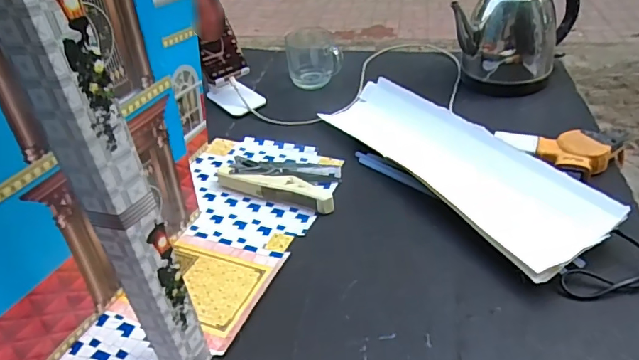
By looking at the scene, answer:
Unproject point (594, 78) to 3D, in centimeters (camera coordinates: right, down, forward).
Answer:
(124.4, -45.8, 215.8)

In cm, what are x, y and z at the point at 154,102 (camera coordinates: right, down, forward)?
(-16.7, -7.8, 48.2)

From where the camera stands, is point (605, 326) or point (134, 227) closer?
point (134, 227)

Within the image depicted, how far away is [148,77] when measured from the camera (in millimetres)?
464

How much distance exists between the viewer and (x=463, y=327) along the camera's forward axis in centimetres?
42.9

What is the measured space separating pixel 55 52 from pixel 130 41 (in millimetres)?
188

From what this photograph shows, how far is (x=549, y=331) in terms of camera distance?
41.6cm

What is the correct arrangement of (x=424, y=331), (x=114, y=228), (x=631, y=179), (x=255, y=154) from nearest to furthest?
(x=114, y=228), (x=424, y=331), (x=255, y=154), (x=631, y=179)

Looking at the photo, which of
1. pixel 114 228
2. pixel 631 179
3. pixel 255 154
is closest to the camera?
pixel 114 228

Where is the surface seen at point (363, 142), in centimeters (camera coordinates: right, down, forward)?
(6.2, -5.2, 66.9)

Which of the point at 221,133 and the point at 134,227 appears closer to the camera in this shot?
the point at 134,227

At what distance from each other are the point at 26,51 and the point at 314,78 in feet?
2.009

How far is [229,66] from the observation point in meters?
0.786

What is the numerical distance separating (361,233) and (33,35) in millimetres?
375

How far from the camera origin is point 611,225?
46.2 centimetres

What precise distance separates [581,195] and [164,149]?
1.455 ft

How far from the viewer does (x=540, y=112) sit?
0.709 meters

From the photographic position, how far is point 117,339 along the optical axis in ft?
1.527

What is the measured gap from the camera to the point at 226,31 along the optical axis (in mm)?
795

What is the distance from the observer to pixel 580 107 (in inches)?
27.26

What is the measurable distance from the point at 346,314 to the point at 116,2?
35.0cm

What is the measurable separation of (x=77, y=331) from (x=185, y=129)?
0.299 meters

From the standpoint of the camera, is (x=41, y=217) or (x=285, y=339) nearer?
(x=41, y=217)
